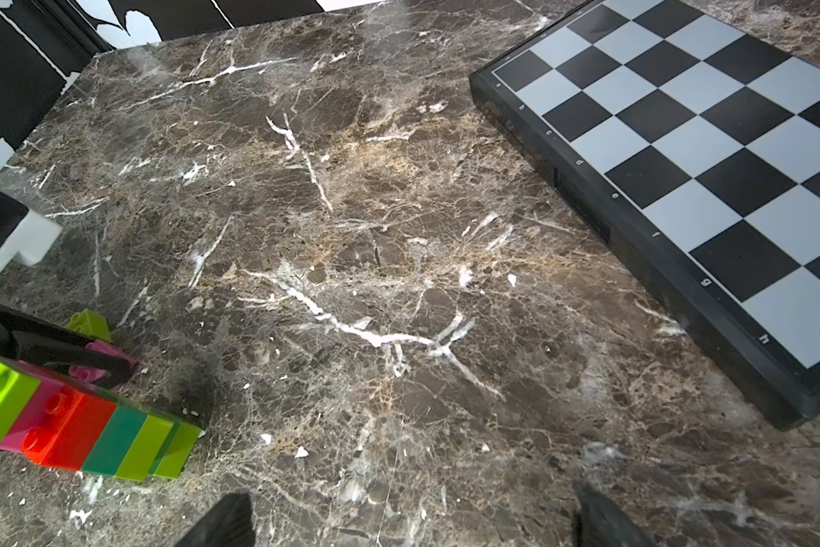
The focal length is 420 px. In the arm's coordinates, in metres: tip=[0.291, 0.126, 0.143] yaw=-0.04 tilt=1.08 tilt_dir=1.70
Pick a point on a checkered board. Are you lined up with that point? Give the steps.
Checkered board: at (808, 220)
Going straight down, the gripper lands at: (495, 543)
Offset right in the picture ≈ 0.167 m
Offset up in the picture ≈ 0.120 m
Picture right, in the arm's axes = (cos(yaw), sin(yaw)) = (cos(-0.04), sin(-0.04)) = (0.999, -0.040)
Picture up, in the arm's axes = (-sin(yaw), cos(yaw)) = (0.040, 0.999)
Move = offset right × picture right + offset up × picture up = 0.167 × (0.999, -0.040) + 0.120 × (0.040, 0.999) = (0.172, 0.113) m
Target = tip + move = (0.291, 0.126) + (0.172, 0.113) = (0.463, 0.239) m
Length of the move = √(0.172² + 0.113²) = 0.206 m
Lined up (within 0.02 m)? 0.206 ≥ 0.02, so no
